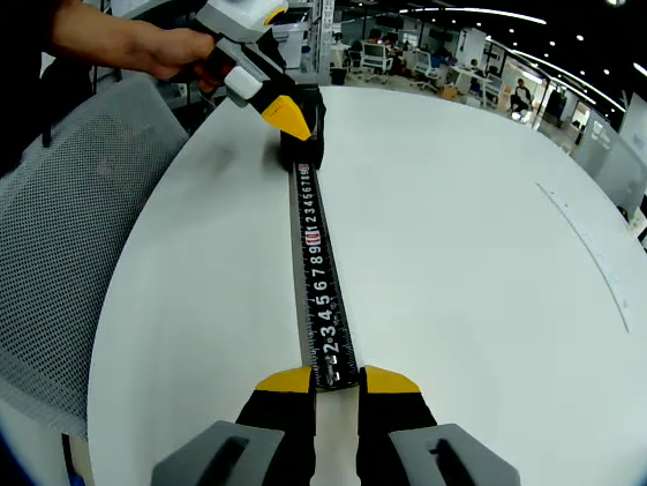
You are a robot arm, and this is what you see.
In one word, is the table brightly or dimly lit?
Brightly
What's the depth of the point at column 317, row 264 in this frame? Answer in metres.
0.160
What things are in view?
A white table with a black tape measure, a thin white strip, two grippers, a person's arm, a grey mesh chair, and an office behind.
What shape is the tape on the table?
A long, straight strip
